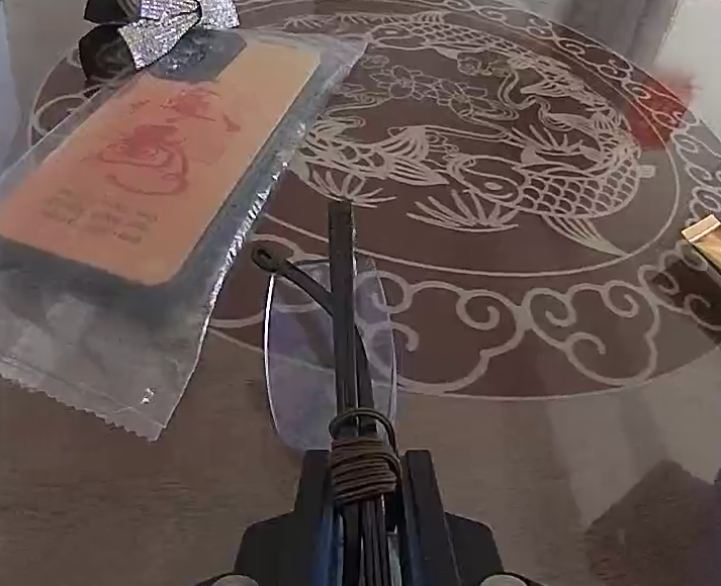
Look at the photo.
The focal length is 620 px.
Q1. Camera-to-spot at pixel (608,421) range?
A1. 17.9 centimetres

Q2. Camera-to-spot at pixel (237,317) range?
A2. 18.4 centimetres

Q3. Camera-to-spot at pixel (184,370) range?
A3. 16.8 centimetres

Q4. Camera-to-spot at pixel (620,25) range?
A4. 43.2 centimetres

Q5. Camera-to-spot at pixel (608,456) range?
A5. 17.1 centimetres

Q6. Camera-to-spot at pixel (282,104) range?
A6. 24.2 centimetres

